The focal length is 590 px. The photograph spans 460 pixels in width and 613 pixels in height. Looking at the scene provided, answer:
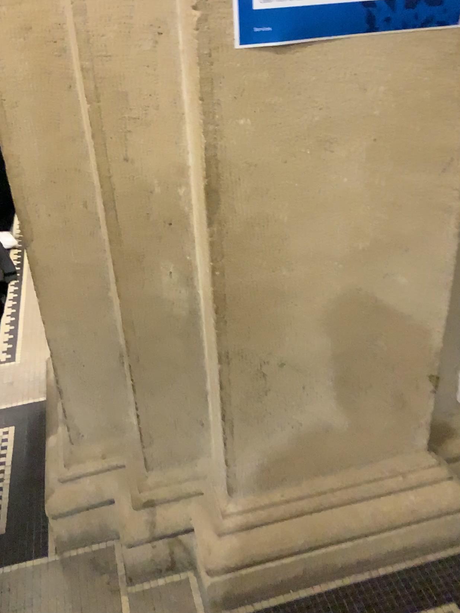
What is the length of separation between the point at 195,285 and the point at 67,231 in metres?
0.32

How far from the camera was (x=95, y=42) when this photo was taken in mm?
1032

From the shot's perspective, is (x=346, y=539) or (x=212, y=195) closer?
(x=212, y=195)

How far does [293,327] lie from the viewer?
1.27m

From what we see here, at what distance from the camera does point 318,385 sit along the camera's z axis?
53.8 inches

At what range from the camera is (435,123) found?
1.12 meters

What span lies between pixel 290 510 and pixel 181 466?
0.30 m

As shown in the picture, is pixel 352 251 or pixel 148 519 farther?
pixel 148 519

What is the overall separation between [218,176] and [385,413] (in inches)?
29.9

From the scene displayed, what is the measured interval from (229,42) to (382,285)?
1.97 feet

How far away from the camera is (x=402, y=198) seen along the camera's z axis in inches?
46.6

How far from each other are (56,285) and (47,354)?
2.35 feet

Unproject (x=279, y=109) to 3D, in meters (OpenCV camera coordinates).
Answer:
(0.09, -0.34, 1.03)

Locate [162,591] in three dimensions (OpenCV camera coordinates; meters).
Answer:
(-0.18, 0.74, 1.57)

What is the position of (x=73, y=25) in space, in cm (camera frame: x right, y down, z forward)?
(-28, -49, 103)

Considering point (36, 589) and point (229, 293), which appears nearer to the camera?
point (229, 293)

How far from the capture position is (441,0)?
100 centimetres

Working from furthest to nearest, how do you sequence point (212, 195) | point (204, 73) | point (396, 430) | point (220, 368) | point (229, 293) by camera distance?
point (396, 430)
point (220, 368)
point (229, 293)
point (212, 195)
point (204, 73)

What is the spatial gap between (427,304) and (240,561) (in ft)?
2.49

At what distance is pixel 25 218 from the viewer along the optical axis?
51.3 inches

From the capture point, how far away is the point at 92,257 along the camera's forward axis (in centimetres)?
139

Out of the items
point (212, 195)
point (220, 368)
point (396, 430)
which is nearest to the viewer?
point (212, 195)

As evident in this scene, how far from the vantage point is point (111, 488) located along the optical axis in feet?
5.38
